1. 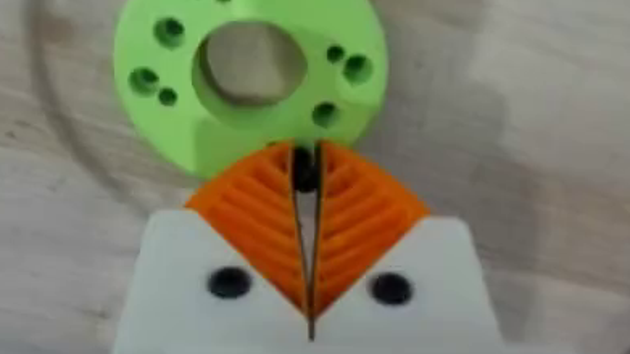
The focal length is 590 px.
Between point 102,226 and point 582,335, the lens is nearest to point 102,226.
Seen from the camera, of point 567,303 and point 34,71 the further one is point 567,303.
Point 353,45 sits 20.5cm from the camera.
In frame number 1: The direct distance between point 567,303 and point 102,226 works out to 20.3cm.
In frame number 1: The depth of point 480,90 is 21.7cm.
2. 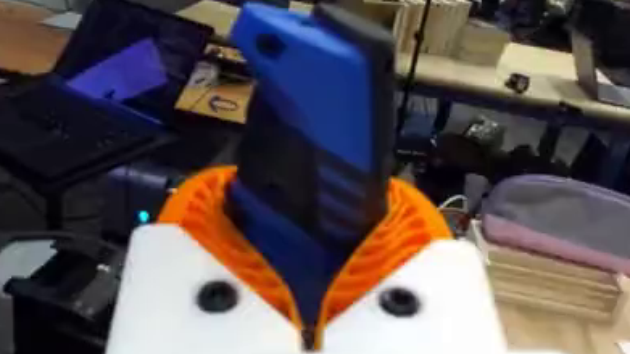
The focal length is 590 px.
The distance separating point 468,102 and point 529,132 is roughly 100.6cm.
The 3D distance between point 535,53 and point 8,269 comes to 273.8cm.
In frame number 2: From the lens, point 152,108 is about 102.7cm away.
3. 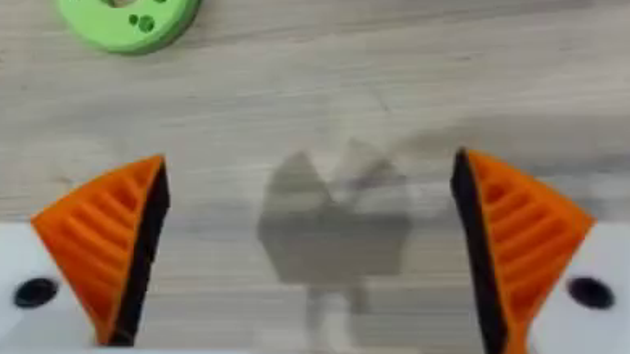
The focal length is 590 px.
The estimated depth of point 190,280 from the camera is 35.7cm.
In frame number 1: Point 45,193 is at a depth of 23.0cm.
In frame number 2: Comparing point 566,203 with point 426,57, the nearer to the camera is point 566,203.
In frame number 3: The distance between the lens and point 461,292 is 33.4cm.
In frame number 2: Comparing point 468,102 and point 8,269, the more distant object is point 468,102.
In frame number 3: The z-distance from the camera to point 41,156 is 37.0cm.
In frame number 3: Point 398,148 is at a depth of 33.7cm.
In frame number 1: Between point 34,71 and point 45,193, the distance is 5.1cm.
